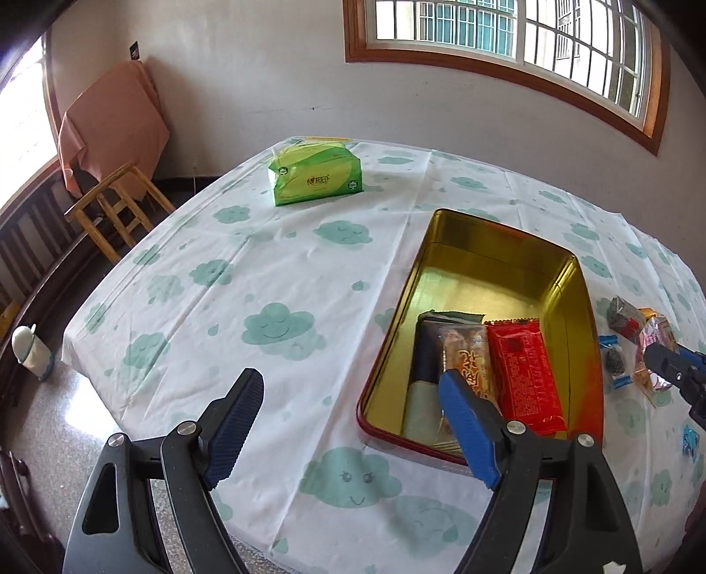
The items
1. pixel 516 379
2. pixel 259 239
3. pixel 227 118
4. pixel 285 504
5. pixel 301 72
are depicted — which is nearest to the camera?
pixel 285 504

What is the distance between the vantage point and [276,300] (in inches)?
10.25

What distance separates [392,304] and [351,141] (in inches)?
20.19

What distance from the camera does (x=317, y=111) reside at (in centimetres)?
112.3

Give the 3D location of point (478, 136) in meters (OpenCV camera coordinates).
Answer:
(0.555, -0.714, 0.934)

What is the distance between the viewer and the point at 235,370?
0.694 ft

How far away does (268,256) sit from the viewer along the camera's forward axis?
30.4cm

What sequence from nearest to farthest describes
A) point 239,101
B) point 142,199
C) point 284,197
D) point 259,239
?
point 259,239 < point 284,197 < point 239,101 < point 142,199

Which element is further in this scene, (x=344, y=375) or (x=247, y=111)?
(x=247, y=111)

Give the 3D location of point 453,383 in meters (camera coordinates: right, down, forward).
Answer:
(0.041, 0.033, 0.100)

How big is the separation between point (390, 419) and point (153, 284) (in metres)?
0.322

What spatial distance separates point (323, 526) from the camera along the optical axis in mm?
133

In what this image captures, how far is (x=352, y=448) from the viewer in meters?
0.170

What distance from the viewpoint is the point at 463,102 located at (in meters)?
0.855

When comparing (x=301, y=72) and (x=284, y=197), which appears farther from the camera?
(x=301, y=72)

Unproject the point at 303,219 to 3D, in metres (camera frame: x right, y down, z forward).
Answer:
(-0.064, -0.107, 0.347)

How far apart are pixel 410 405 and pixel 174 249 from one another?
36.5 cm

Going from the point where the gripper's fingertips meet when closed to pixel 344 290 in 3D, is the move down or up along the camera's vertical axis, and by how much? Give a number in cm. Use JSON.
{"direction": "up", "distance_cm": 4.4}

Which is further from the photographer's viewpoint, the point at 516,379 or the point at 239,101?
the point at 239,101

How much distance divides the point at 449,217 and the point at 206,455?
11.28 inches

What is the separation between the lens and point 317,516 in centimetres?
13.8

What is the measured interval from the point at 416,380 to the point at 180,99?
7.206 feet

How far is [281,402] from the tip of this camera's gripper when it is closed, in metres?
0.094

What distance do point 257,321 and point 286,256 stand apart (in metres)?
0.090

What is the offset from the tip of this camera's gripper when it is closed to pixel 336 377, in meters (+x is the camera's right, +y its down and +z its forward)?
(-0.012, 0.026, 0.077)

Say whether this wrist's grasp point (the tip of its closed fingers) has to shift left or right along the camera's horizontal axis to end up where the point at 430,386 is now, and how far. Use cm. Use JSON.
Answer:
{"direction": "right", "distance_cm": 5.6}

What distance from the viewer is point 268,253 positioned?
307 mm
